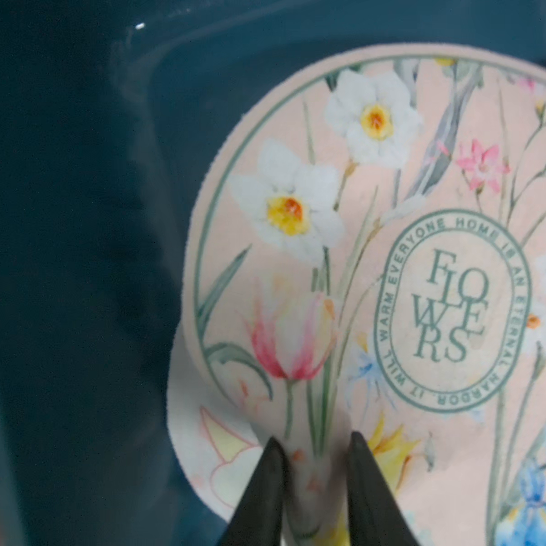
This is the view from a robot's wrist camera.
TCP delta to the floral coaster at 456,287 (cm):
right: 4.8 / up: 3.6 / forward: 2.8
